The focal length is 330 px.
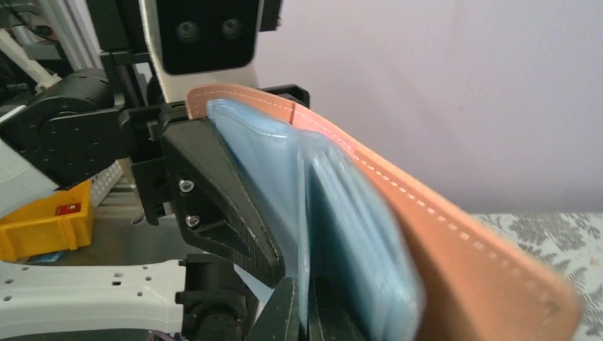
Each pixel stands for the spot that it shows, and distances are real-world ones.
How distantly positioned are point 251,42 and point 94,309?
1.023ft

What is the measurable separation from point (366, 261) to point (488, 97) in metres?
0.537

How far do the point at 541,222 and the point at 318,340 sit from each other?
2.154 feet

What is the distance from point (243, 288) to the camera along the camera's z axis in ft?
1.229

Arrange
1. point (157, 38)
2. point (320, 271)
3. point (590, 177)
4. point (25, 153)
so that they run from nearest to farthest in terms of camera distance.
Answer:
point (320, 271), point (157, 38), point (25, 153), point (590, 177)

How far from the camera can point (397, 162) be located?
1.970ft

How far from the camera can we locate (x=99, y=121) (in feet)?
0.693

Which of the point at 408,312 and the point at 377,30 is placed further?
the point at 377,30

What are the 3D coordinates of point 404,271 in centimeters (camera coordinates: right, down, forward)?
(2.3, 2.2, 7.2)

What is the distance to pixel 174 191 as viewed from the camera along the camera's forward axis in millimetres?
154

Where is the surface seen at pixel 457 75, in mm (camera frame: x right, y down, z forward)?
(237, -145, 504)

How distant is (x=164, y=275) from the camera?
0.352 metres

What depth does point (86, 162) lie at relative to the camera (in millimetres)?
225

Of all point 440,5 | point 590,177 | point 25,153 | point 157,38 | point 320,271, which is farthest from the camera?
point 590,177

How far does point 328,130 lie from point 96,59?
0.590 m

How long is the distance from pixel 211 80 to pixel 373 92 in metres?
0.412

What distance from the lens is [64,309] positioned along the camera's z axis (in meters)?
0.311

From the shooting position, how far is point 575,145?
0.548 m

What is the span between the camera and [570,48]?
0.469 metres

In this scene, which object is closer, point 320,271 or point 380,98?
point 320,271

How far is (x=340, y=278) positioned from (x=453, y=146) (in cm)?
55.0

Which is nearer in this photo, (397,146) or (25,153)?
(25,153)

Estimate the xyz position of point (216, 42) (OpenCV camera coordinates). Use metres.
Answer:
(-0.038, -0.057, 0.148)
